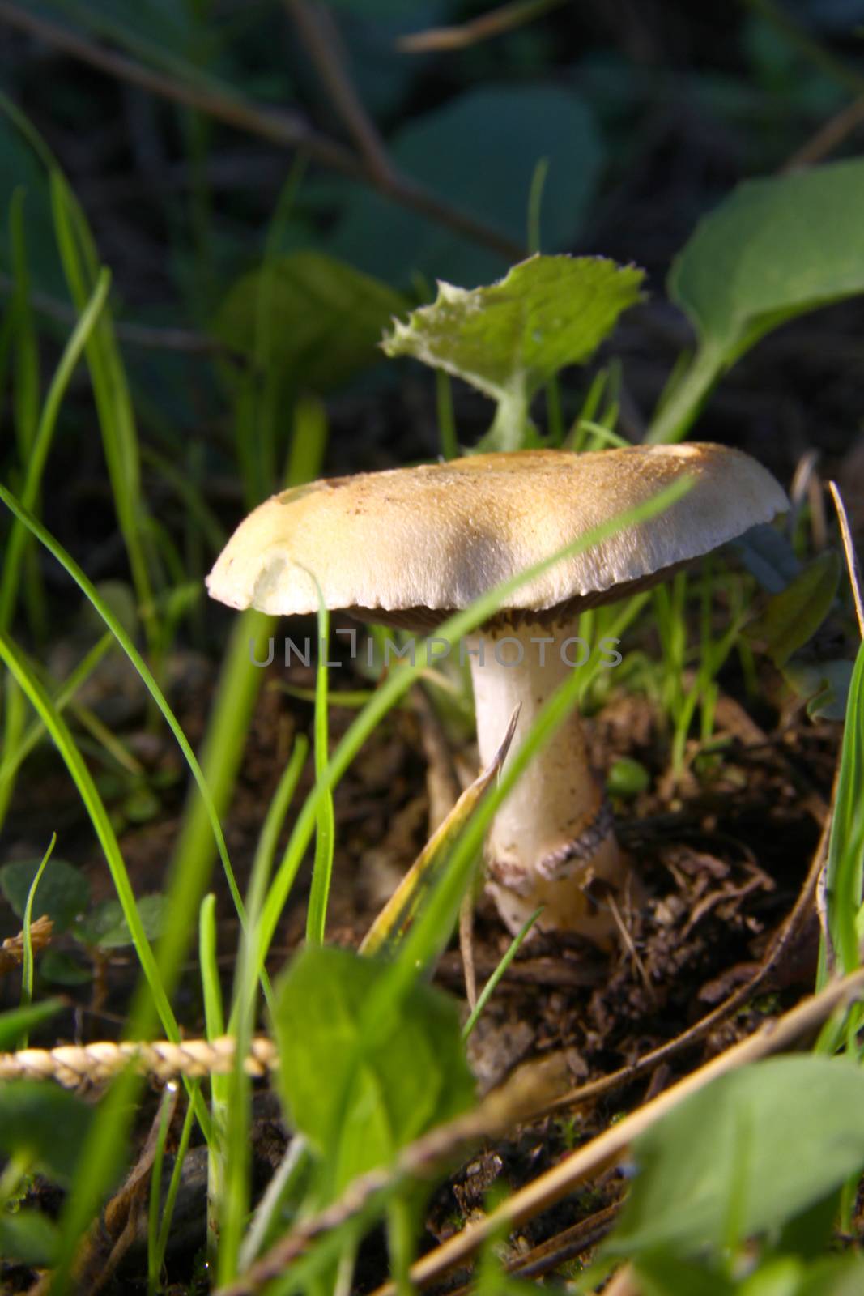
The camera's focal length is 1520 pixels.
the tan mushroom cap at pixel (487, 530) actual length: 3 inches
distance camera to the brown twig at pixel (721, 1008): 8 inches
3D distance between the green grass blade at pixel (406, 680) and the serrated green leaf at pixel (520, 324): 4 inches
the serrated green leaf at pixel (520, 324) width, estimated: 1 inch
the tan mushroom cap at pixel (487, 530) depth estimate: 8 inches
